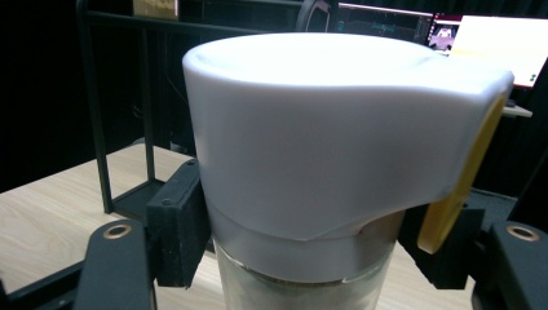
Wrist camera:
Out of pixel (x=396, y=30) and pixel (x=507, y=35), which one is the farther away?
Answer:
pixel (x=396, y=30)
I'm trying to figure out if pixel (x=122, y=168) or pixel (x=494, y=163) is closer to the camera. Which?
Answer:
pixel (x=122, y=168)
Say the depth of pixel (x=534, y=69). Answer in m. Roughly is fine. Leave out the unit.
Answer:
1.4
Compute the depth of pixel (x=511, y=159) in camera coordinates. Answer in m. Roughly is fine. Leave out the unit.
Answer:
1.7
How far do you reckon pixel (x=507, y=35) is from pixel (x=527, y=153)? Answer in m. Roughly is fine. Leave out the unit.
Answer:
0.7
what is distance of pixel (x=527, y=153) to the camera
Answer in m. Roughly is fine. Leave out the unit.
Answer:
1.7
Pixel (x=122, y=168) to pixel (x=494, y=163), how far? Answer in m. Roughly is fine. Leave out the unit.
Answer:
2.1
